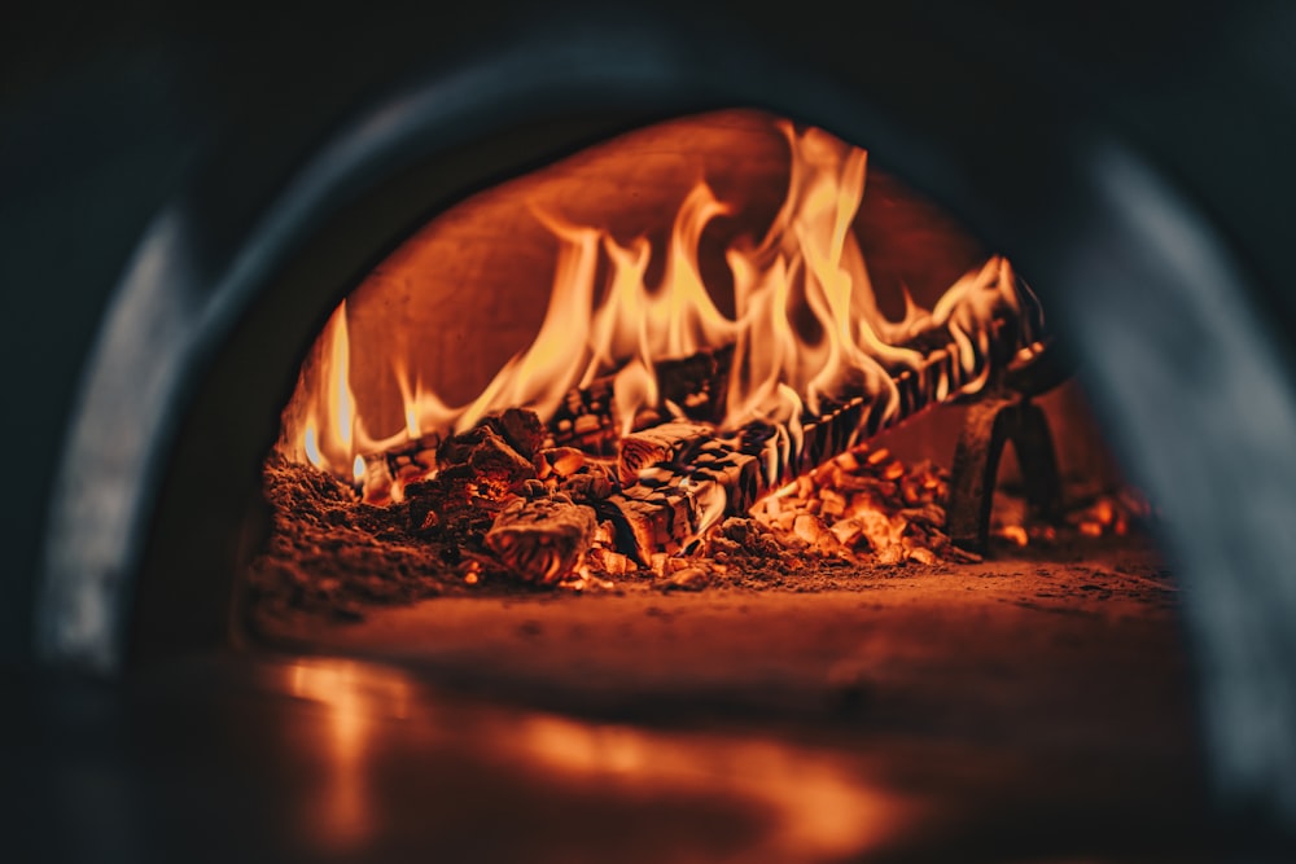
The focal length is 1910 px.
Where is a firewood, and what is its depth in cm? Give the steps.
Pixel: (673, 387)
Opposite edges: (550, 433), (729, 372)
Apparent size = √((729 − 550)² + (433 − 372)²) = 189 px
True size ≈ 15.7 cm
Depth = focal length × true size / apparent size = 1910 × 15.7 / 189 = 158.7 cm
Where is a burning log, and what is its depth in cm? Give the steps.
Pixel: (756, 459)
Opposite edges: (604, 513), (997, 350)
Apparent size = √((997 − 604)² + (513 − 350)²) = 425 px
True size ≈ 33.1 cm
Depth = focal length × true size / apparent size = 1910 × 33.1 / 425 = 148.8 cm
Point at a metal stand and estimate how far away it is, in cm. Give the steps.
Pixel: (985, 466)
Opposite edges: (963, 548), (1028, 402)
Apparent size = √((1028 − 963)² + (548 − 402)²) = 160 px
True size ≈ 13.1 cm
Depth = focal length × true size / apparent size = 1910 × 13.1 / 160 = 156.4 cm
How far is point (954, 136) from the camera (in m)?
1.09
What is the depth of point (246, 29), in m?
1.21
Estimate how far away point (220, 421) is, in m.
1.25
